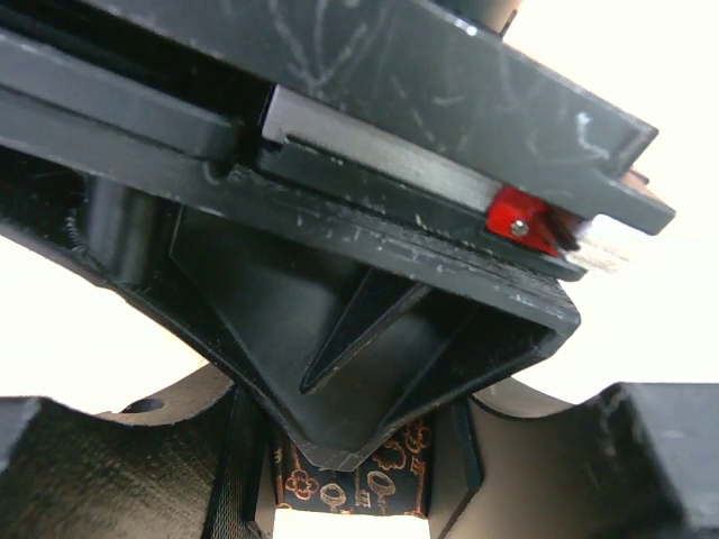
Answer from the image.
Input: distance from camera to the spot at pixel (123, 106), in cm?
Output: Approx. 4.2 centimeters.
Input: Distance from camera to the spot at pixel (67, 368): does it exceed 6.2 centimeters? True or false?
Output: True.
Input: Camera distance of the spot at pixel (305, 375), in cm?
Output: Approx. 9.3 centimeters.
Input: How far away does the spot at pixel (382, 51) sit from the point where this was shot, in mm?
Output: Approx. 35 millimeters.
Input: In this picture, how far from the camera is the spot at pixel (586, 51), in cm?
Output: Approx. 15.8 centimeters.
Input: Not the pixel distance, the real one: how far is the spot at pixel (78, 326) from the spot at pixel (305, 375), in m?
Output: Approx. 0.102 meters.
